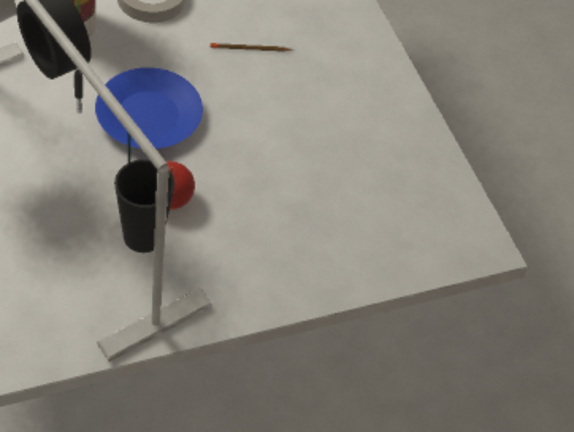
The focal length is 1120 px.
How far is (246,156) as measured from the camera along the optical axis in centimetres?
165.4

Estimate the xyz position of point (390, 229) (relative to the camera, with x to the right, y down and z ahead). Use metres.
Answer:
(0.146, 0.019, 1.607)

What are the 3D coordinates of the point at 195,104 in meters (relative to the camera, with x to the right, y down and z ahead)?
(-0.137, -0.168, 1.681)

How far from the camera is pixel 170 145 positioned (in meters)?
1.624

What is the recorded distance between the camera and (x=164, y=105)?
168.8cm

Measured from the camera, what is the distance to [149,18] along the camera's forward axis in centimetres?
178.5

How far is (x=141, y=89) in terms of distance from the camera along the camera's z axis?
1.700 meters

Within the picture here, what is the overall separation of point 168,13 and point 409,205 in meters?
0.503

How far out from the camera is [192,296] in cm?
148.8

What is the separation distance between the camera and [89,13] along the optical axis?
1.720 metres

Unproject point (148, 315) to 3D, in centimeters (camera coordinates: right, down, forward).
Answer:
(-18.2, 13.0, 146.3)

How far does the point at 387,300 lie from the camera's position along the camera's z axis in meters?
1.536

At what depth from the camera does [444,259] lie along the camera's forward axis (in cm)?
158.8
